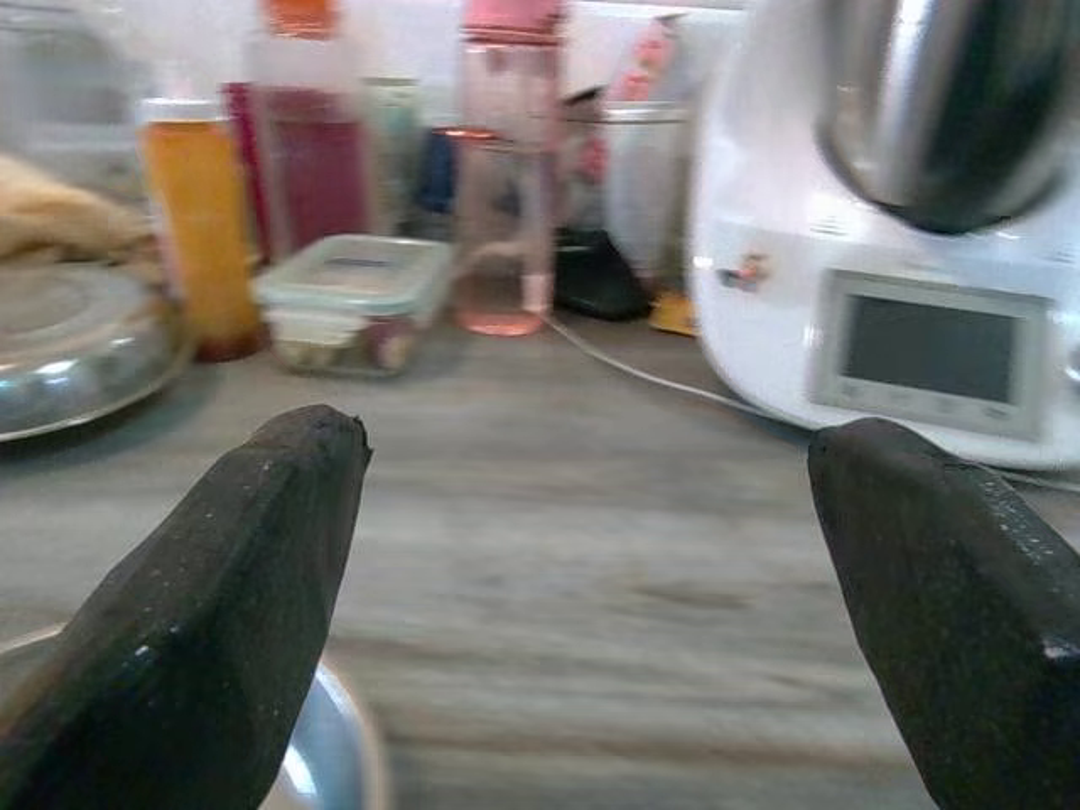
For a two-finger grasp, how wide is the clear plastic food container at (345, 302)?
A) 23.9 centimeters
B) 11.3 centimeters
B
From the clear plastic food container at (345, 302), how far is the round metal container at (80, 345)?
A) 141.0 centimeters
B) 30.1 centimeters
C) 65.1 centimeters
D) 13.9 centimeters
D
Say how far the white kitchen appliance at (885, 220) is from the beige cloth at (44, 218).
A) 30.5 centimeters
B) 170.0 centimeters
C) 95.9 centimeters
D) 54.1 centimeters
D
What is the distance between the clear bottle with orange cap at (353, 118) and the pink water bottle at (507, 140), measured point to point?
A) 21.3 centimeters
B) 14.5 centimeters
B
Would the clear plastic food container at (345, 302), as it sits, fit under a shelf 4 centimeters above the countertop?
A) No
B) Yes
A
